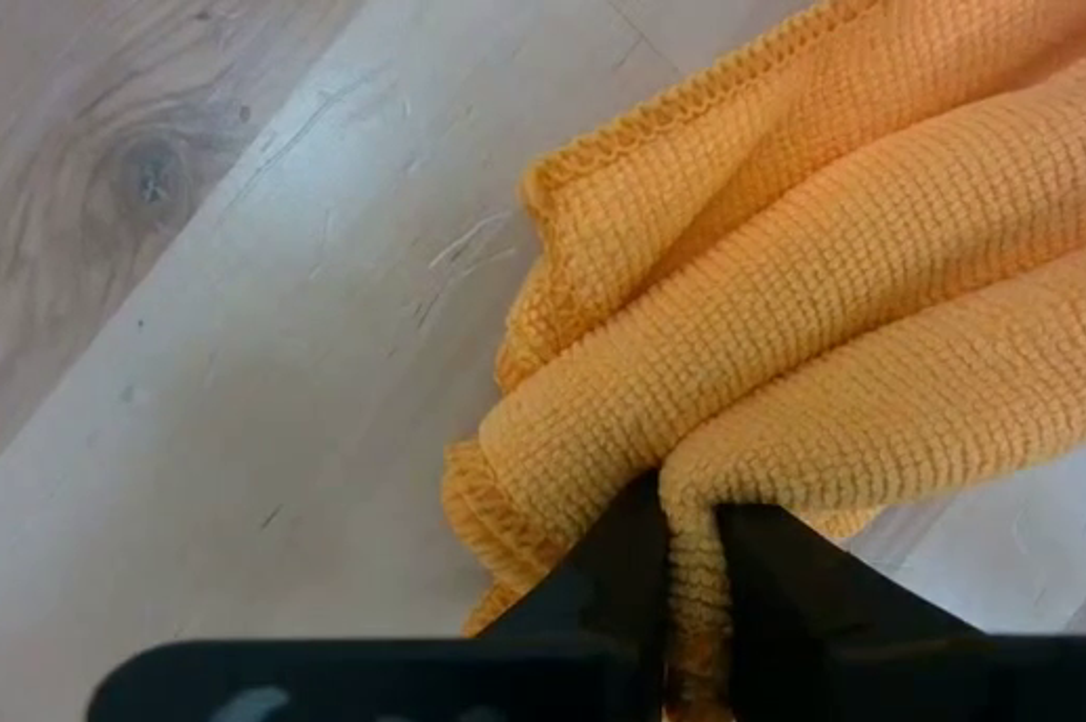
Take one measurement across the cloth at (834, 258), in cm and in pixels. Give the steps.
Real size ≈ 7.3 cm
Endpoints: (699, 73), (992, 475)
Size in pixels = sqrt((992 - 699)^2 + (475 - 73)^2) = 497 px
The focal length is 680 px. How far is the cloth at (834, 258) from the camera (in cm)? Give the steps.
Distance = focal length * real size / size in pixels = 680 * 7.3 / 497 = 10.0 cm
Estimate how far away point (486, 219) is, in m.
0.113
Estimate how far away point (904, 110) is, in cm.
11.0
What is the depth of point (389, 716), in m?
0.036
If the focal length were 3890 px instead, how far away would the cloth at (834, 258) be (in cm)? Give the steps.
Distance = focal length * real size / size in pixels = 3890 * 7.3 / 497 = 57.1 cm
